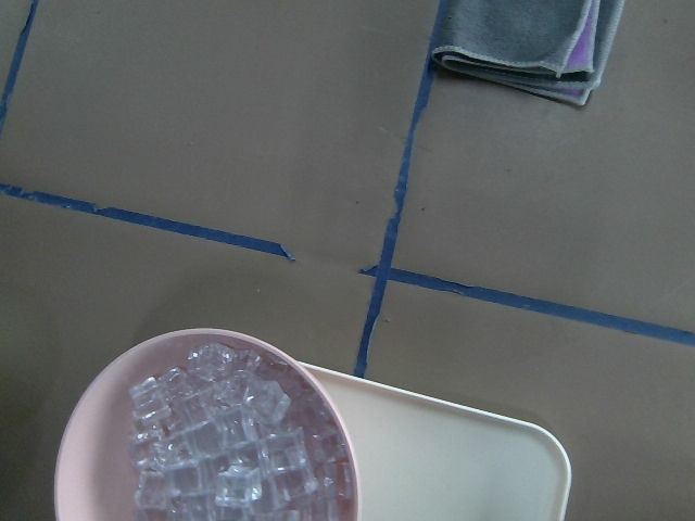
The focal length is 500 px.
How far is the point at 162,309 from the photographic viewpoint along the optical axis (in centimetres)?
41.2

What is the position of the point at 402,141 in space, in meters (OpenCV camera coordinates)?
(0.043, -0.095, 0.405)

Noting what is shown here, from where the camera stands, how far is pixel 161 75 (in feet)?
1.440

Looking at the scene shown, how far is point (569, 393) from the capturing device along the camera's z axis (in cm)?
36.6

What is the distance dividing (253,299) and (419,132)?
7.44 inches

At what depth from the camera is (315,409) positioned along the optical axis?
325 mm

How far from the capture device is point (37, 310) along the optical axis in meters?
0.425

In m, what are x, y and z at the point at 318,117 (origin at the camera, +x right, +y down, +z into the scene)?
(-0.025, -0.117, 0.416)

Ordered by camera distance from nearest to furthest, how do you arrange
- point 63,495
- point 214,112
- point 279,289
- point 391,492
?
1. point 63,495
2. point 391,492
3. point 279,289
4. point 214,112

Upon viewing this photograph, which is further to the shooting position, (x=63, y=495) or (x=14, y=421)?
(x=14, y=421)

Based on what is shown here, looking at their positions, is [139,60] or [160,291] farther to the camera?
[139,60]

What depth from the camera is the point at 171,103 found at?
43.5 centimetres

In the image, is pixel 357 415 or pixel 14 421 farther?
pixel 14 421

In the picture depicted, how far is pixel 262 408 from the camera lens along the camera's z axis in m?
0.329

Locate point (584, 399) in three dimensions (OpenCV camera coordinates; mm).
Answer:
(171, 103, 364)

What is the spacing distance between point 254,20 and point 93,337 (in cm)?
30.2

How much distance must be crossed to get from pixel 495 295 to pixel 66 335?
13.83 inches

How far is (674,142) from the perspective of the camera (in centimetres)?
37.9

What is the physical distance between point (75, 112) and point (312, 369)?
31.0 centimetres

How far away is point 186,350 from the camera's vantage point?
12.72 inches

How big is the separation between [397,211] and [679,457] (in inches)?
10.53

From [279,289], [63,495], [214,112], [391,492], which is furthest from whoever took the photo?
[214,112]

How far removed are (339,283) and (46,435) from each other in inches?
10.70
